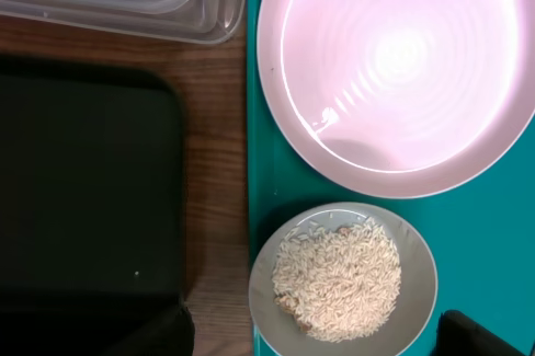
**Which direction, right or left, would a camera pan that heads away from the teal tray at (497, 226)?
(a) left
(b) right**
(a) left

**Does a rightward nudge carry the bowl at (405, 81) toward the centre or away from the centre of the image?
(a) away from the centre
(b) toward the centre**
(a) away from the centre

